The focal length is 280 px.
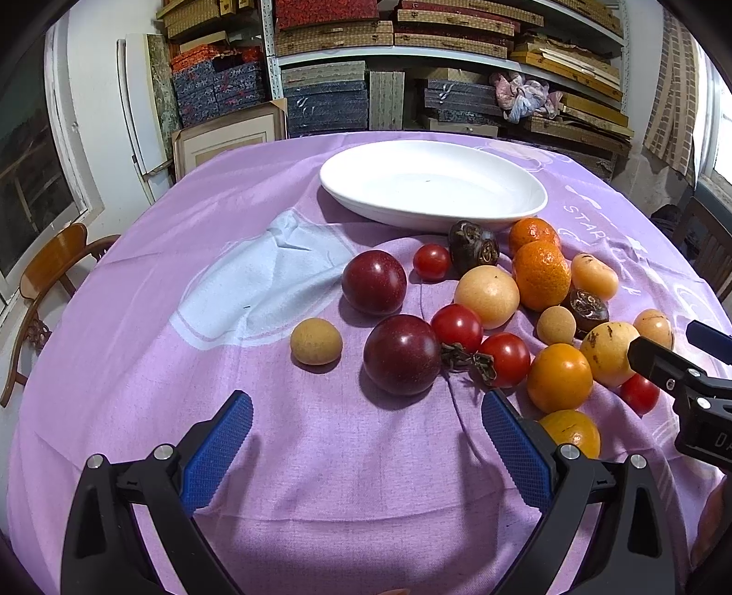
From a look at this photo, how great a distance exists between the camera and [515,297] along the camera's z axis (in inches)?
6.30

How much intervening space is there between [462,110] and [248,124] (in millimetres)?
1022

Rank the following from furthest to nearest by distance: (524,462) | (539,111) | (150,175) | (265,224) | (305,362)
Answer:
(150,175), (539,111), (265,224), (305,362), (524,462)

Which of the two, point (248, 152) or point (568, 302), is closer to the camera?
point (568, 302)

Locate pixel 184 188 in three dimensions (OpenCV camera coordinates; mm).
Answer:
(-352, -216, 441)

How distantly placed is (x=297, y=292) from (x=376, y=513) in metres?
0.14

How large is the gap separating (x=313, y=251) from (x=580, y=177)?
572 mm

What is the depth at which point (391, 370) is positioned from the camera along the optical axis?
12.8 cm

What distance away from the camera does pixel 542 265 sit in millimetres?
156

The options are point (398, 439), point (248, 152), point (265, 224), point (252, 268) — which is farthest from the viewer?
point (248, 152)

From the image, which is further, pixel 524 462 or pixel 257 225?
pixel 257 225

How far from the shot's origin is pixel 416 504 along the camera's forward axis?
0.332 ft

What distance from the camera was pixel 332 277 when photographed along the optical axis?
198mm

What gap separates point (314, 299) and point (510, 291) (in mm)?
129

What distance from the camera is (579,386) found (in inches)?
4.19

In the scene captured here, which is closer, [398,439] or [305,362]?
[398,439]

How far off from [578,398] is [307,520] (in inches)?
5.67

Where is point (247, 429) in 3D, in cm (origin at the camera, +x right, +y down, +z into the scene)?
(-5.0, 5.4, 10.2)

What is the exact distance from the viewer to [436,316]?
154 millimetres

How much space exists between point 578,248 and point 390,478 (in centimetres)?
26.2

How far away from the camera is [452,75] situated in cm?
100.3

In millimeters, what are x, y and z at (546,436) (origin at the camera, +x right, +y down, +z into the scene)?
(57, 43, 68)

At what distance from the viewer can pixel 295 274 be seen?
21.9cm
